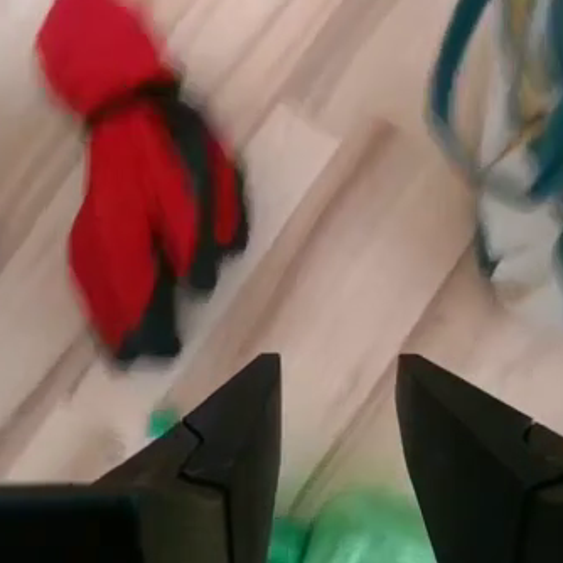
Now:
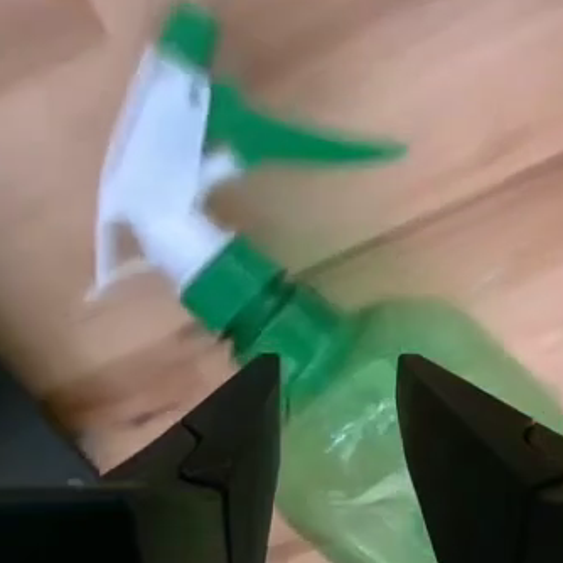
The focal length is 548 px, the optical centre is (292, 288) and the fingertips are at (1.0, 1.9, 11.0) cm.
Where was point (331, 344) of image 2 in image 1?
[295, 552]
